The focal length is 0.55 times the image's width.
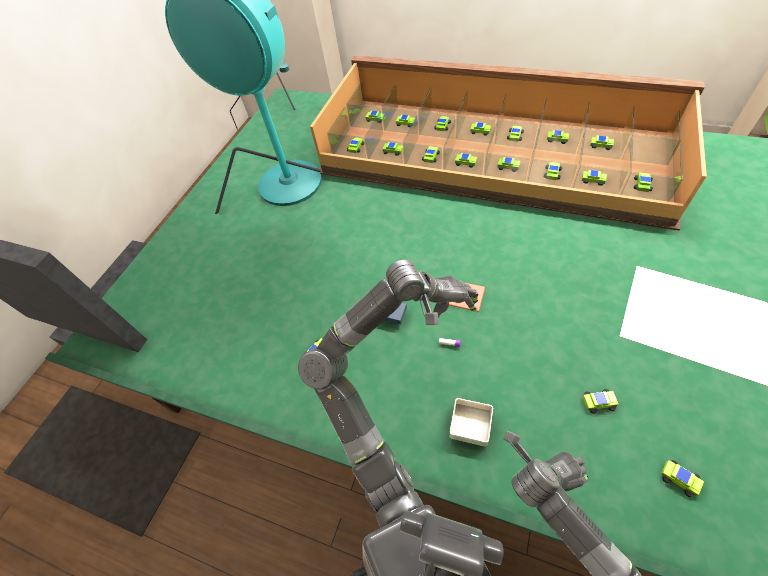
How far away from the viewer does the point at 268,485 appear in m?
2.08

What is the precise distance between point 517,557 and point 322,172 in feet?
6.42

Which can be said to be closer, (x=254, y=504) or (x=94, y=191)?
(x=254, y=504)

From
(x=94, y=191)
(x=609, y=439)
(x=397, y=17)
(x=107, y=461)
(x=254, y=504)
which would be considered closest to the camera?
(x=609, y=439)

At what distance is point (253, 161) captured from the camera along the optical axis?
2329 millimetres

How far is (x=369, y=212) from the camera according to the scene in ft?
6.62

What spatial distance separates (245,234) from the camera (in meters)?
2.02

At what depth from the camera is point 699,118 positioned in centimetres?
175.0

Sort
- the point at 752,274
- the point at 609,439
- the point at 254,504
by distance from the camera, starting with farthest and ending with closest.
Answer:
1. the point at 254,504
2. the point at 752,274
3. the point at 609,439

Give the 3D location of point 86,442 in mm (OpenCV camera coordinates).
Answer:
(-1568, 814, 2293)

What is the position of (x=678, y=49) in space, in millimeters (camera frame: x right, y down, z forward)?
(1828, -1480, 2699)

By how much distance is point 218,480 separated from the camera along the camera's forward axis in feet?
6.95

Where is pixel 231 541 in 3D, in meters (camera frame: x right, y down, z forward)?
(-0.687, 1.141, 1.958)

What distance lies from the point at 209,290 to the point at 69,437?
131.2 cm

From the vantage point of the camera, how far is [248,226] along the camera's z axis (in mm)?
2045

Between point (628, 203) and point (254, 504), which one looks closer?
point (628, 203)

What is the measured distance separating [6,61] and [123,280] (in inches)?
51.03

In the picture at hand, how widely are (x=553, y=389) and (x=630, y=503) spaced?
0.37 metres

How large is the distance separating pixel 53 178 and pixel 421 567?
109.04 inches

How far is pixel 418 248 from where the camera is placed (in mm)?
1860

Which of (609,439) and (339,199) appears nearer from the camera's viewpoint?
(609,439)

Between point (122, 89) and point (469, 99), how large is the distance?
2.16 metres

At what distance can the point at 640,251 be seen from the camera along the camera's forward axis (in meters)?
1.73
